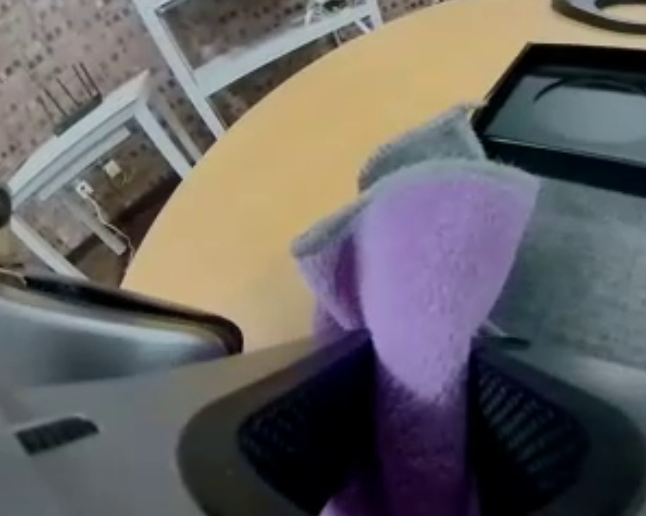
Measured in 3D, the distance from the spot at x=196, y=59 to the cloth at x=418, y=277 is 217.3 cm.
From the viewpoint of this photo, the spot at x=196, y=59 is 175.0 cm away.
The estimated distance from the spot at x=581, y=103 to the spot at x=153, y=251 is 35.3 cm.
As the crow flies, the spot at x=235, y=183 to the spot at x=553, y=11 is 43.7 cm.
Of the spot at x=120, y=72 and the cloth at x=418, y=277, the one nearer the lens is the cloth at x=418, y=277.
The spot at x=553, y=11 appears at a camera distance of 26.7 cm.
Depth-wise, the spot at x=283, y=66 exceeds the spot at x=235, y=183 by 161.9 cm.
The spot at x=581, y=103 appears at a camera distance of 14.0 cm.
